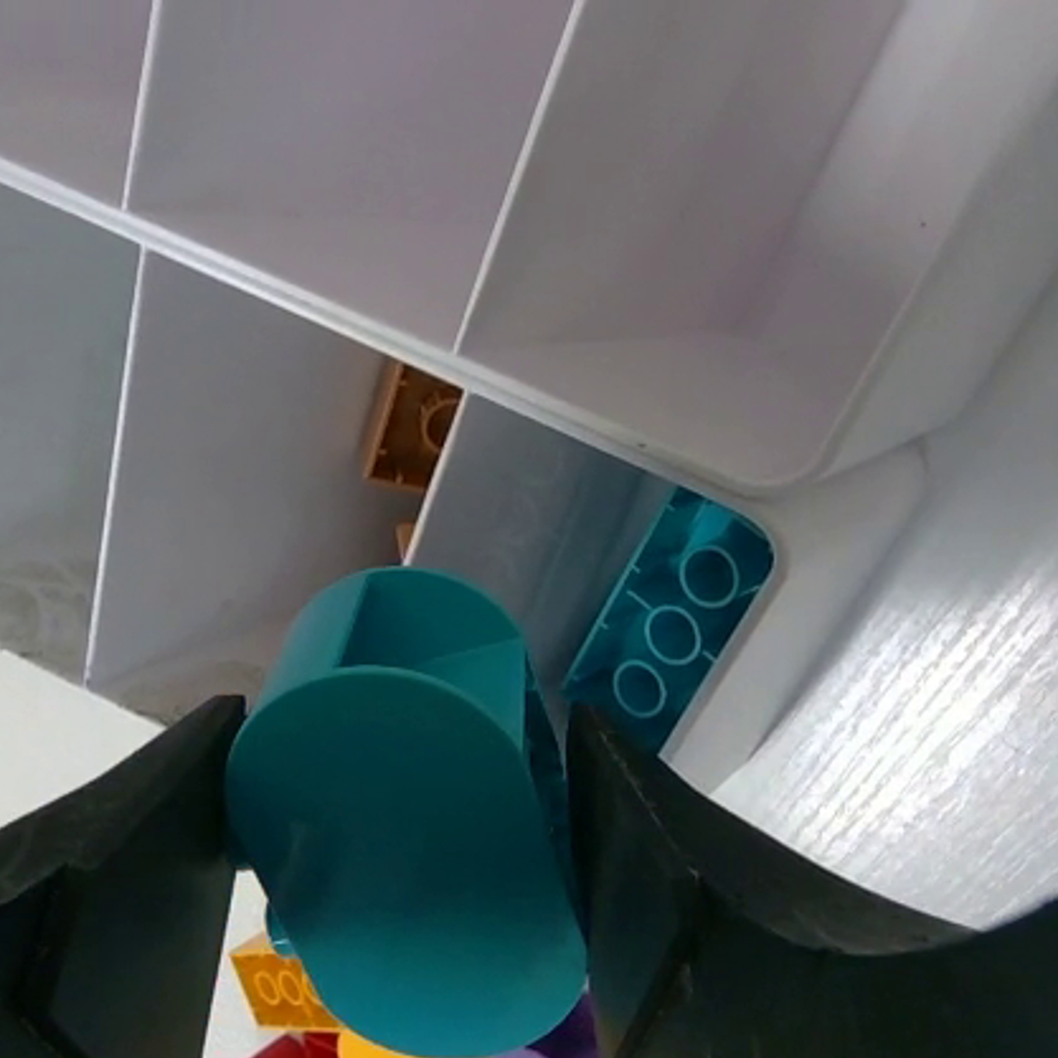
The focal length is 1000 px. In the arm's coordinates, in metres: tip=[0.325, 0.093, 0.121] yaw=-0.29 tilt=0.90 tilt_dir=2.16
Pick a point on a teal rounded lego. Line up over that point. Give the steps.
Teal rounded lego: at (391, 767)
Going straight down, the gripper lands at: (704, 594)
Gap right in the image ≈ 0.019 m (measured in the arm's xy plane; from this camera angle, the point appears left of the landing spot)
Gap up in the image ≈ 0.010 m (measured in the arm's xy plane; from this camera angle, the point appears below the landing spot)
Image right, in the arm's axes = (cos(yaw), sin(yaw)) = (cos(-0.29), sin(-0.29)) = (0.958, -0.286)
Image up, in the arm's axes = (-sin(yaw), cos(yaw)) = (0.286, 0.958)
Move = gap right · image right + gap up · image up = 0.019 · (0.958, -0.286) + 0.010 · (0.286, 0.958) = (0.021, 0.004) m
Goal = tip + move = (0.325, 0.093) + (0.021, 0.004) = (0.346, 0.097) m
Length of the move = √(0.021² + 0.004²) = 0.021 m
Lined up before the move (within 0.02 m)? 0.021 ≥ 0.02, so no
